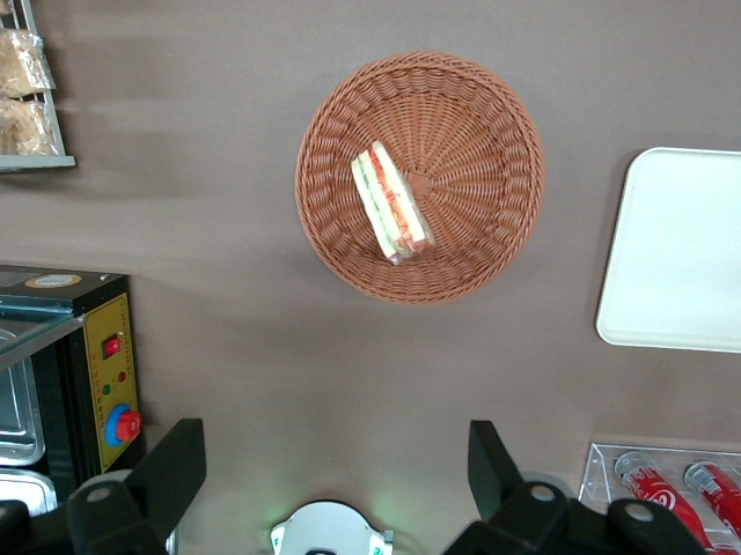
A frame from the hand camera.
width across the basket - 291 mm
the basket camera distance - 552 mm
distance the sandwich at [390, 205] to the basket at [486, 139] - 160 mm
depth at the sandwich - 499 mm
